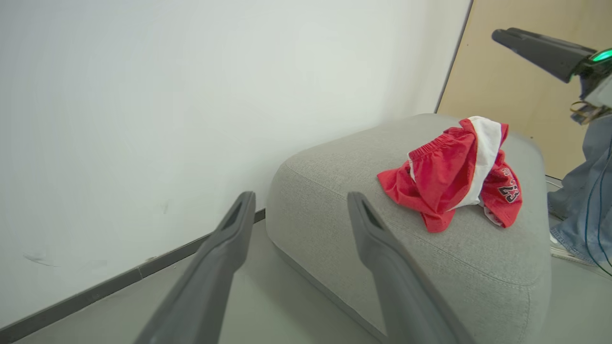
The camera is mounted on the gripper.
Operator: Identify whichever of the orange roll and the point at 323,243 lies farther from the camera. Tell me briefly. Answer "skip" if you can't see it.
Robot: skip
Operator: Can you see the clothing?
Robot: yes
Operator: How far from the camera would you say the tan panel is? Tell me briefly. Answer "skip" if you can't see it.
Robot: 63.8 inches, roughly.
